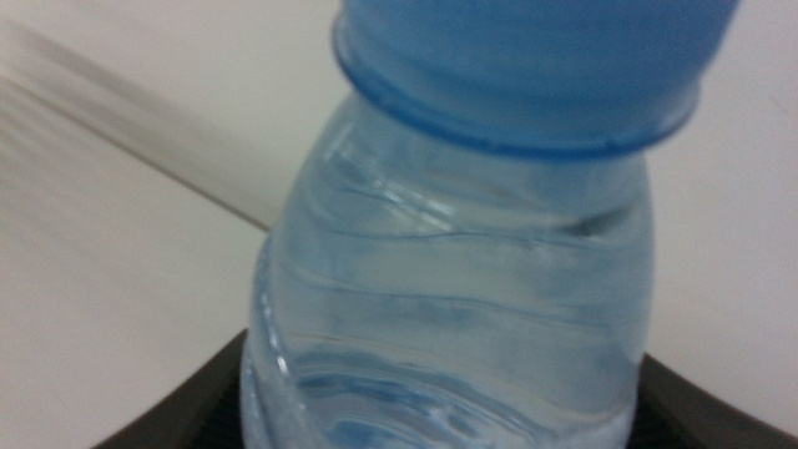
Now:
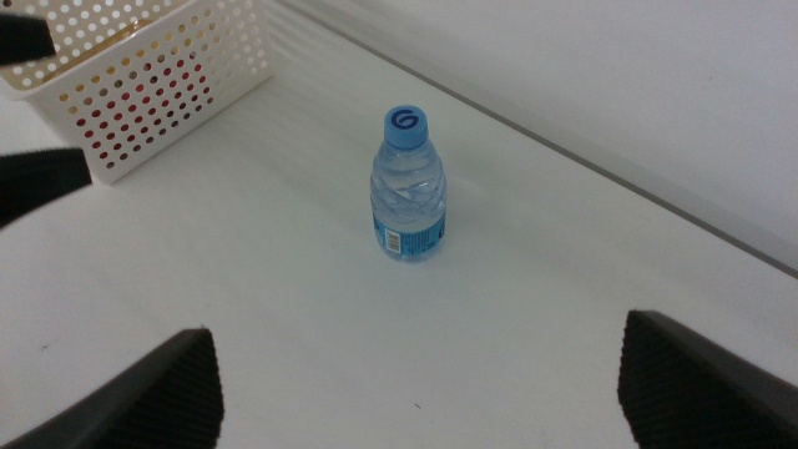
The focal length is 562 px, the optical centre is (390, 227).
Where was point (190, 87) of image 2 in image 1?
out of view
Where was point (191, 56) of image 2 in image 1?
out of view
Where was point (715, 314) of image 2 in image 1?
out of view
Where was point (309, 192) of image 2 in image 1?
out of view
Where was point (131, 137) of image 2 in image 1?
out of view
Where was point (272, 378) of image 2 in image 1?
out of view
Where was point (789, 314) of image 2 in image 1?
out of view
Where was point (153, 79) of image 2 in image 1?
out of view
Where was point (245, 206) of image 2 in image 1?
out of view
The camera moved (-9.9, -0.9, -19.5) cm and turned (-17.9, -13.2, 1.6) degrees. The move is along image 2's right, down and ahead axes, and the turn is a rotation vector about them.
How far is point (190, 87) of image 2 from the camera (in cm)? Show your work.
Match in image 1: out of view, so can't triangulate
Estimated depth: about 60.2 cm
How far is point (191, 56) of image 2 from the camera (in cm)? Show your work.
Match in image 1: out of view, so can't triangulate
Estimated depth: about 57.8 cm
